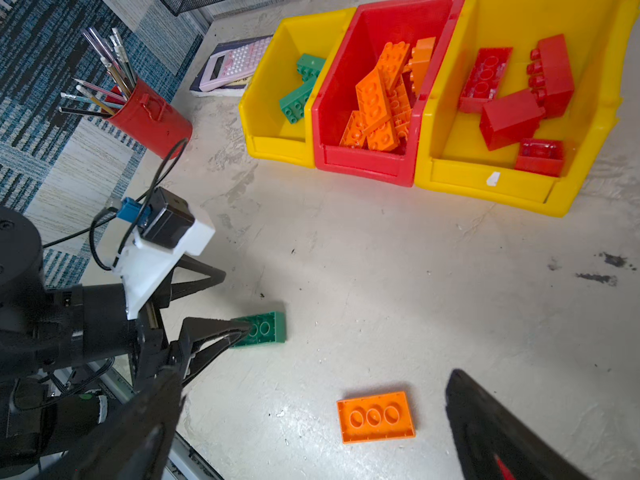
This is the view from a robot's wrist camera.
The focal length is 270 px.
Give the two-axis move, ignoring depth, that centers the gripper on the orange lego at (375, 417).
Right: 57mm and down: 155mm.
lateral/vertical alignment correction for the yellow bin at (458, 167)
Right: 132mm and up: 31mm.
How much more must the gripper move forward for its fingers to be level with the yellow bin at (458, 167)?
179mm.
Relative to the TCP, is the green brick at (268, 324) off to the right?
No.
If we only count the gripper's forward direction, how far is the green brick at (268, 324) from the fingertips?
169mm.
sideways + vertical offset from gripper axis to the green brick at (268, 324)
Left: 48mm and down: 132mm.
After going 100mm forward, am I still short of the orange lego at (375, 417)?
No.
